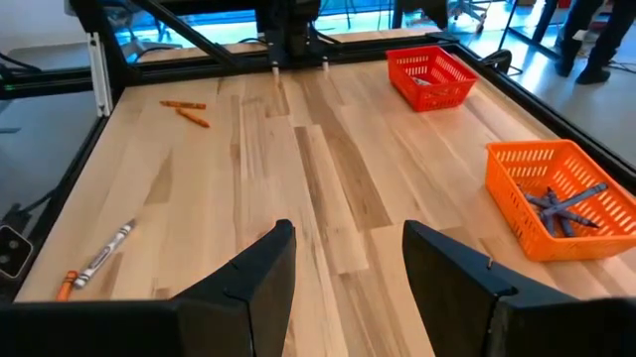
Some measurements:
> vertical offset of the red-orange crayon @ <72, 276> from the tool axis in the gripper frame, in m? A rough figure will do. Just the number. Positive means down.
0.16
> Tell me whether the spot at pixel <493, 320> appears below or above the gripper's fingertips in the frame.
below
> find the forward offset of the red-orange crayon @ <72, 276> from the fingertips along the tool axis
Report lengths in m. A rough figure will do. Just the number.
0.18
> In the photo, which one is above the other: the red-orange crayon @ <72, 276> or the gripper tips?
the gripper tips
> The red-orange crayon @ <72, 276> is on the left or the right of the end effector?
left
